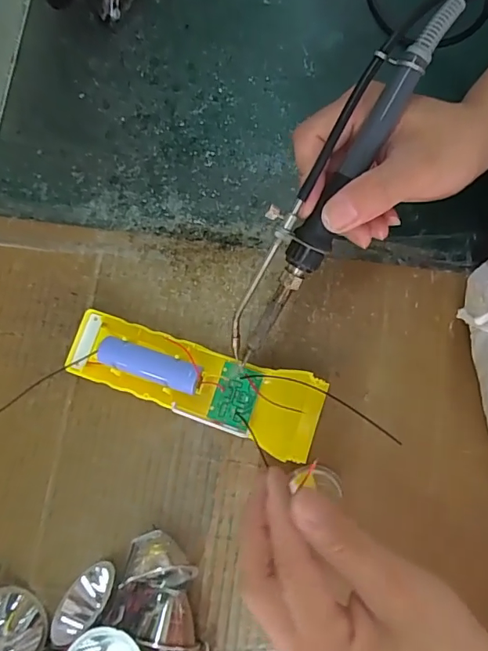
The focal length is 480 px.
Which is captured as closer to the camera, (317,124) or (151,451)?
(317,124)

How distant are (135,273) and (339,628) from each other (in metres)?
0.228

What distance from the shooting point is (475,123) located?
0.240 m

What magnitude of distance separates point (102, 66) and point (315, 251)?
22.8cm

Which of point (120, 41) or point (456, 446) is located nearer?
point (456, 446)

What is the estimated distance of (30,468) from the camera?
0.321 meters

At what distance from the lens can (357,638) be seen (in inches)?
8.02

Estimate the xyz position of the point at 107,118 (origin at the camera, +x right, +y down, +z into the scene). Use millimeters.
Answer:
(-98, -153, 340)

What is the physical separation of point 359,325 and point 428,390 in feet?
0.191

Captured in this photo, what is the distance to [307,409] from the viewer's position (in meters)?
0.292

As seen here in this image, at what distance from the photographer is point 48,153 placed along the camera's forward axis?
0.339m

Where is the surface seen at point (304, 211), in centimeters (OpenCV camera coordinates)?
(3.2, -6.2, 24.4)

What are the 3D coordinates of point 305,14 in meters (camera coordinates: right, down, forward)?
(0.047, -0.235, 0.336)

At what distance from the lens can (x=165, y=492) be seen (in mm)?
315

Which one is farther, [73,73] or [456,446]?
[73,73]

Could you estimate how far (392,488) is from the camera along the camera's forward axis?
30.3cm

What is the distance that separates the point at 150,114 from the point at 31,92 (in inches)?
3.48

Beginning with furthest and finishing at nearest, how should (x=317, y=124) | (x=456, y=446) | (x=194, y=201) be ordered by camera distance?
(x=194, y=201)
(x=456, y=446)
(x=317, y=124)

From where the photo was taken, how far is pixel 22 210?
337mm

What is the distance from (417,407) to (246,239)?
15.6 cm

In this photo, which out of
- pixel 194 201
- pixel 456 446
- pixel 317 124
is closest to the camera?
pixel 317 124

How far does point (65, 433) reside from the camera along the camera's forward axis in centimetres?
32.2

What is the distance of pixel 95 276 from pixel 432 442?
0.796 ft
